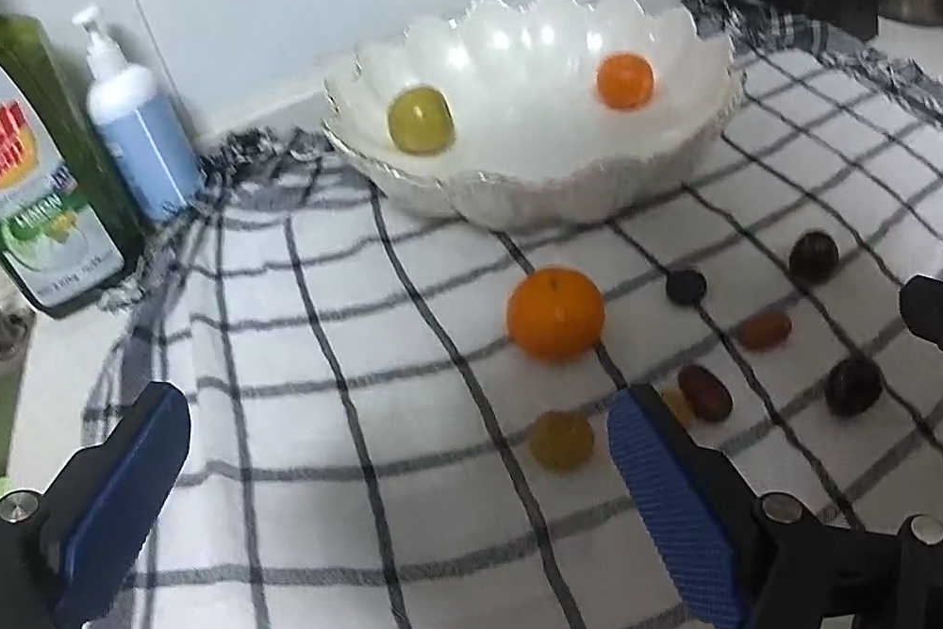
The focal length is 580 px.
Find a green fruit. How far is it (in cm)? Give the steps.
Pixel: (421, 128)
Endpoints: (408, 89), (430, 154)
Size in pixels = √((430 - 408)² + (154 - 89)²) = 69 px
Actual size ≈ 4.9 cm
Distance = focal length · actual size / size in pixels = 580 · 4.9 / 69 = 41.2 cm
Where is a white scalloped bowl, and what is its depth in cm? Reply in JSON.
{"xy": [537, 154], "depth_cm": 39.5}
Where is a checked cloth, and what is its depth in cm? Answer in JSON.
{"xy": [364, 609], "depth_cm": 19.4}
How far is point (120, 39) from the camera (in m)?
0.411
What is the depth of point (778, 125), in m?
0.362
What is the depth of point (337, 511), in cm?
23.2
